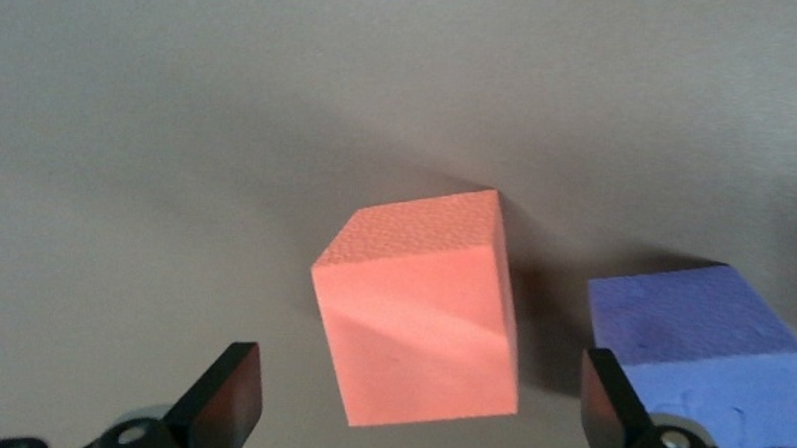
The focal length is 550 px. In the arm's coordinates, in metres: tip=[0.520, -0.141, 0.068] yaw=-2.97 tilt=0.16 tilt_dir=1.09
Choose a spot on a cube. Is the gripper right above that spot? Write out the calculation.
Cube: at (418, 307)
Going straight down, the gripper lands at: (428, 352)
Offset right in the picture ≈ -0.002 m
Offset up in the picture ≈ 0.017 m
Picture right, in the arm's axes = (cos(yaw), sin(yaw)) = (cos(-2.97), sin(-2.97)) = (-0.985, -0.171)
Picture up, in the arm's axes = (-sin(yaw), cos(yaw)) = (0.171, -0.985)
Move = offset right × picture right + offset up × picture up = -0.002 × (-0.985, -0.171) + 0.017 × (0.171, -0.985) = (0.005, -0.016) m
Target = tip + move = (0.520, -0.141) + (0.005, -0.016) = (0.525, -0.157) m
Distance to move = √(0.005² + (-0.016)²) = 0.017 m
Lined up (within 0.02 m)? 0.017 < 0.02, so yes
